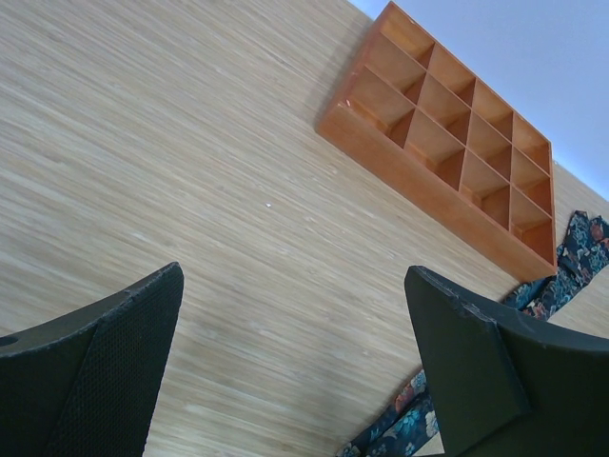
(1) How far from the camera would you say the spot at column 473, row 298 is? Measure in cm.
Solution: Roughly 10.7 centimetres.
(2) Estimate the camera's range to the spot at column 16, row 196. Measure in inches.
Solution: The camera is 9.8 inches from the spot at column 16, row 196.
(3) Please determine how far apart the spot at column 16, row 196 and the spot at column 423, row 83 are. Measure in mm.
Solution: Around 453 millimetres, point to point.
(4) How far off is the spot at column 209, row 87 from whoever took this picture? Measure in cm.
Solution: I'd estimate 36.6 centimetres.
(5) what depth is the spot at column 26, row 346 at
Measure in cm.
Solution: Its depth is about 7.4 centimetres.
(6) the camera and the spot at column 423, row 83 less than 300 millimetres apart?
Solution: No
